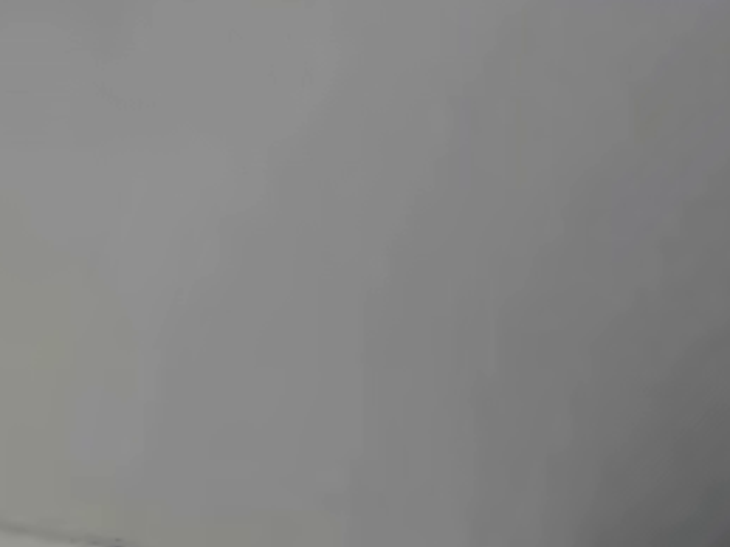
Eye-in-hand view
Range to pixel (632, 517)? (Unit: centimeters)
56.0 cm.
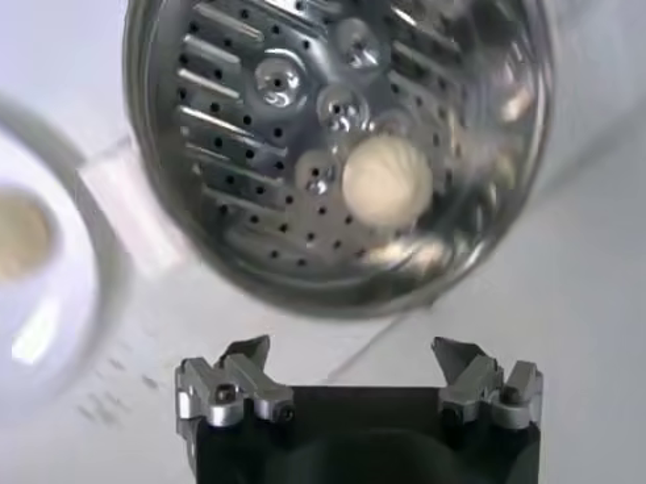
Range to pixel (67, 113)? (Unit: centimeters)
41.9 cm.
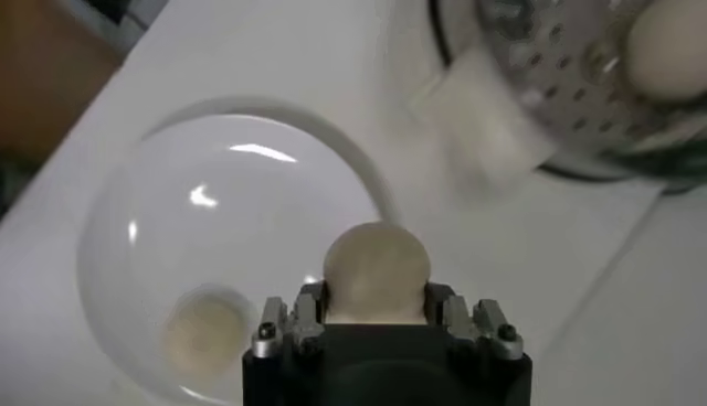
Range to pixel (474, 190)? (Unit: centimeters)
43.1 cm.
